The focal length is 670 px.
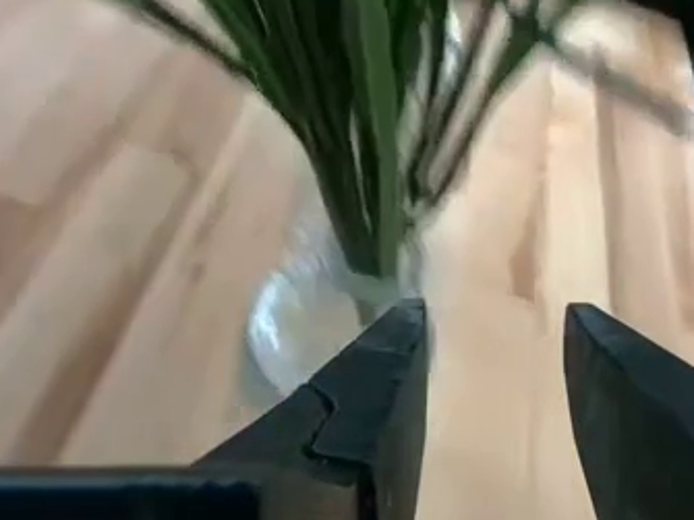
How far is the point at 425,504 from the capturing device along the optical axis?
26.8cm

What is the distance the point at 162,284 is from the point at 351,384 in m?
0.241

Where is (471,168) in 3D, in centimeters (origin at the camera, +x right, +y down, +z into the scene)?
(7.4, -5.4, 39.0)

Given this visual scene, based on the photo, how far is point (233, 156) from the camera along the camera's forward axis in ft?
1.172

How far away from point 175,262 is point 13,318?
0.212 ft

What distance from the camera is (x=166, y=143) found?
35.3 centimetres

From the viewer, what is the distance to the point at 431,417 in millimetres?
291

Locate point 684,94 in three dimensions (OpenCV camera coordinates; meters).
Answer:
(0.269, -0.132, 0.498)

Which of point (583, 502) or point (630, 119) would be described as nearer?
point (583, 502)

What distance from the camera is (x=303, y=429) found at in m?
0.067

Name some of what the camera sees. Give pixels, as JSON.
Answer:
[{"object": "green stems", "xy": [357, 50]}]

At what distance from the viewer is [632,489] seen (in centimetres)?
7.8

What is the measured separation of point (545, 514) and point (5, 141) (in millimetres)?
295

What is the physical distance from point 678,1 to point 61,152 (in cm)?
52.4

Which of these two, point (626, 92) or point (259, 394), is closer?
point (259, 394)

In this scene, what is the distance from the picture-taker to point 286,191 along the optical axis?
35.1 centimetres

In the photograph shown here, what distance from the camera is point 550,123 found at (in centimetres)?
43.6

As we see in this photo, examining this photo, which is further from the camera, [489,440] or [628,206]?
[628,206]
